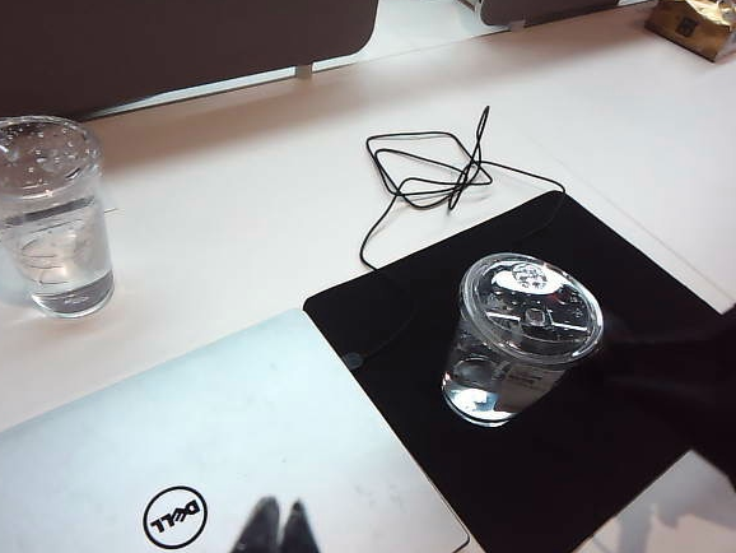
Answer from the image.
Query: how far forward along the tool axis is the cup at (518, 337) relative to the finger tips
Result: The cup at (518, 337) is 0.253 metres ahead.
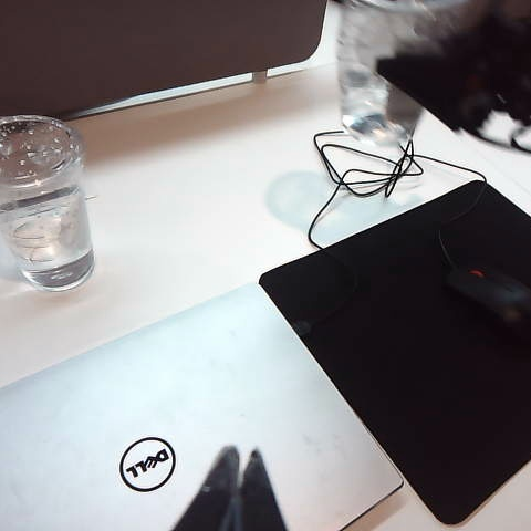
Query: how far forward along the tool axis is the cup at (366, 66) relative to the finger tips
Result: The cup at (366, 66) is 0.351 metres ahead.
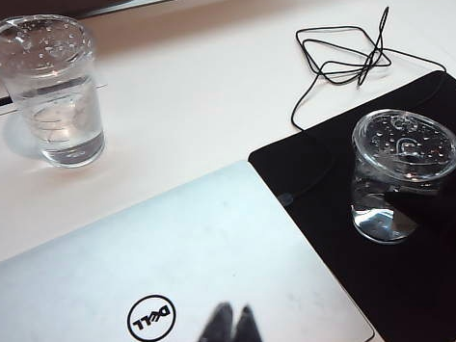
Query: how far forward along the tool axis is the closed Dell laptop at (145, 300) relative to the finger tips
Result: The closed Dell laptop at (145, 300) is 0.210 metres ahead.
